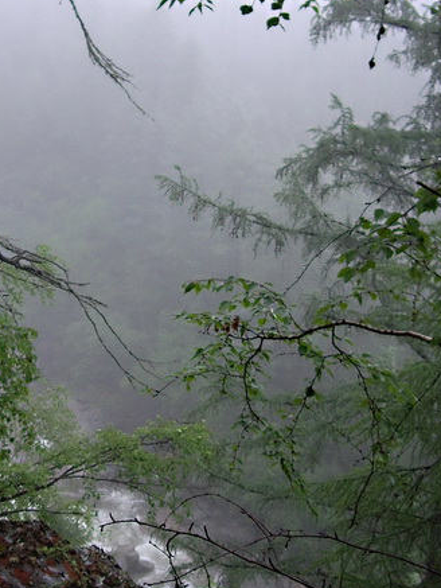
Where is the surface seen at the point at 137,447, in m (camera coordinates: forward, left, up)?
(6.38, 0.84, -1.54)

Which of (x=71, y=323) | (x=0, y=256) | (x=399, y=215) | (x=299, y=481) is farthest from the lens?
(x=71, y=323)

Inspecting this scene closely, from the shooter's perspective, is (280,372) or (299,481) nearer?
(299,481)

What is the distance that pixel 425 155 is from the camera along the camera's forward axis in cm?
1017

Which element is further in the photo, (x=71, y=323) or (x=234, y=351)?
(x=71, y=323)

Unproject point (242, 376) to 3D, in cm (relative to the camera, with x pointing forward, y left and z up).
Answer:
(274, -9, -35)

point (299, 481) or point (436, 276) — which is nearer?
point (436, 276)

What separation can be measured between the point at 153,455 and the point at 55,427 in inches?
398

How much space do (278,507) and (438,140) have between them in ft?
33.9

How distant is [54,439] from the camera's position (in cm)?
1586

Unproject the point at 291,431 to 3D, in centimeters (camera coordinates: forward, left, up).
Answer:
(308, -33, -66)

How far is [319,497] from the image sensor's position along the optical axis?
696 centimetres

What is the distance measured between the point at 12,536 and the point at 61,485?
2160cm

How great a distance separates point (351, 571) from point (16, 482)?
341cm

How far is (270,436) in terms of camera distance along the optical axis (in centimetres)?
374

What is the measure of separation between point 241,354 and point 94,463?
398 cm

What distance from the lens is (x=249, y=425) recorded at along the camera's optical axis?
313 cm

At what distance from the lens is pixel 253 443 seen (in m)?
10.2

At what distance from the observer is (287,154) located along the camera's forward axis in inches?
2383

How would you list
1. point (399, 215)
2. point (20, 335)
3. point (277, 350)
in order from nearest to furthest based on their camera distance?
1. point (399, 215)
2. point (20, 335)
3. point (277, 350)

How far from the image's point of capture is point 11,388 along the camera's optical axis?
5.13 m

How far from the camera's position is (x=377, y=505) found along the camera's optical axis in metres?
4.80

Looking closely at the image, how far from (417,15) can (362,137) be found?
7.57ft
